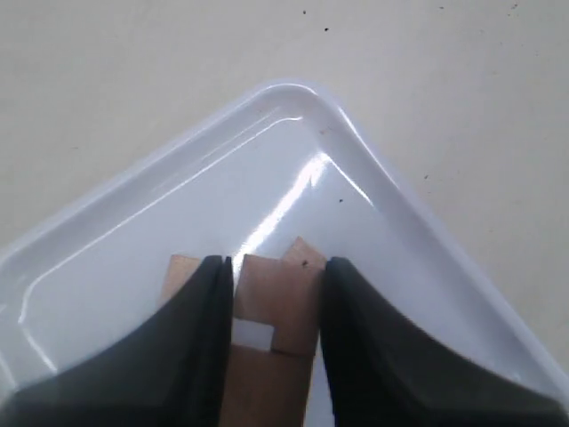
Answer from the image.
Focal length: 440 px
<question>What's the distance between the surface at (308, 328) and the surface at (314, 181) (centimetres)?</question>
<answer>11</answer>
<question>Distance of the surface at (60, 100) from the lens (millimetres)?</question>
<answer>228</answer>
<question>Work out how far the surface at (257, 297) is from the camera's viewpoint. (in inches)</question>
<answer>5</answer>
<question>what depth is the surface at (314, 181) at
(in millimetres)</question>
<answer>222</answer>
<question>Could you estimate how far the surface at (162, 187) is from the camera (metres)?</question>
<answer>0.22</answer>
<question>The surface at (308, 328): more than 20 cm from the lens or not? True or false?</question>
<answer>False.</answer>
